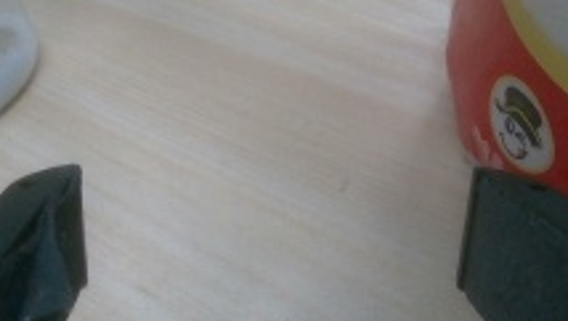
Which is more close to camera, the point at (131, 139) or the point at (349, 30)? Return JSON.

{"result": "point at (131, 139)"}

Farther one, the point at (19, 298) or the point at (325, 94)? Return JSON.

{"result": "point at (325, 94)"}

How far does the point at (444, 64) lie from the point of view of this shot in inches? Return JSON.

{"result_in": 8.0}

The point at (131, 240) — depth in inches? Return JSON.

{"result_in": 6.4}

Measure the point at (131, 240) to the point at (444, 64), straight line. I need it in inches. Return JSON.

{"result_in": 4.7}

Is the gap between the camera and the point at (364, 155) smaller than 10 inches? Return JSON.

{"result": true}

